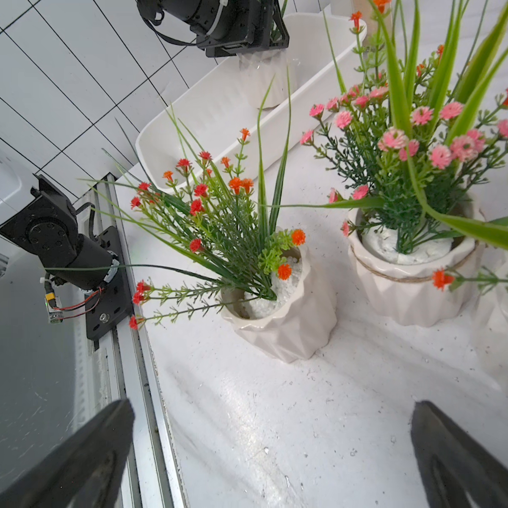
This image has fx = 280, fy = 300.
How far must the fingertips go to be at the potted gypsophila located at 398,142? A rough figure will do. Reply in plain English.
From the fingertips, the distance to the potted gypsophila located at 398,142 comes to 5 inches.
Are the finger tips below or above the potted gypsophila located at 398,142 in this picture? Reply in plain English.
In the picture, the finger tips are below the potted gypsophila located at 398,142.
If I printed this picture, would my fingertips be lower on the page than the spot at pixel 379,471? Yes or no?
No.
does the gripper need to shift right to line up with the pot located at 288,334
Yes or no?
yes
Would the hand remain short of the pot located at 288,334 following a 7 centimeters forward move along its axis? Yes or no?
yes
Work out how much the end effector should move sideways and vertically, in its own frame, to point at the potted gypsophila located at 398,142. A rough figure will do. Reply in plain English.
To line the gripper up with the potted gypsophila located at 398,142 in its own frame, it should move 2 inches to the right and 3 inches up.
